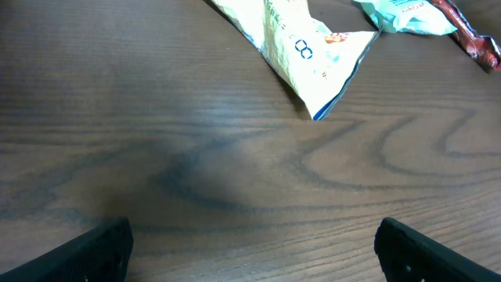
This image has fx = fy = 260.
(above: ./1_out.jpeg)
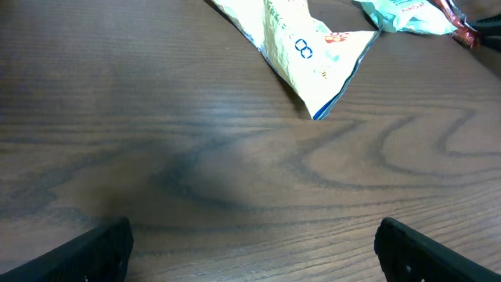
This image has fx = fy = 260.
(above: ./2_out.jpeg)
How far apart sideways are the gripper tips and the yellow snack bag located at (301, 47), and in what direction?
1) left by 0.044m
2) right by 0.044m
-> 2)
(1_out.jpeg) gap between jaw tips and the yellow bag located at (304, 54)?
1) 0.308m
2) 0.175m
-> 2)
